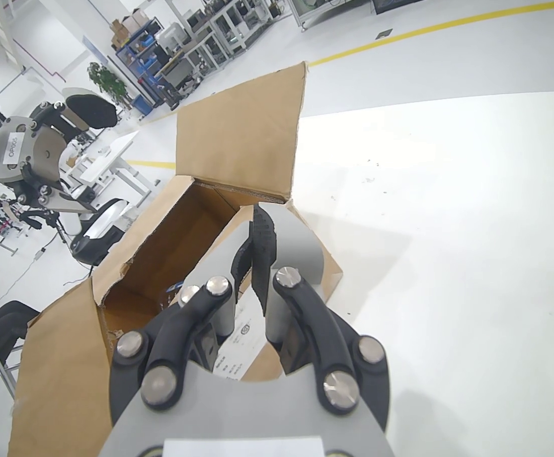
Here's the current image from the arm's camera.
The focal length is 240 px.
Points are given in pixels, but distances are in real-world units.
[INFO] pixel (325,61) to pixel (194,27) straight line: 2817 mm.
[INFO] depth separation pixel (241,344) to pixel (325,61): 1920 mm.
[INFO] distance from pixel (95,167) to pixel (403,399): 2410 mm.
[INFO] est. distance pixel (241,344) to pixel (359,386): 206 mm.
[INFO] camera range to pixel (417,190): 345 mm.
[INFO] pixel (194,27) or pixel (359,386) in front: Pixel (359,386).
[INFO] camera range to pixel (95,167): 1858 mm.
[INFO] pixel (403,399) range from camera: 232 mm.
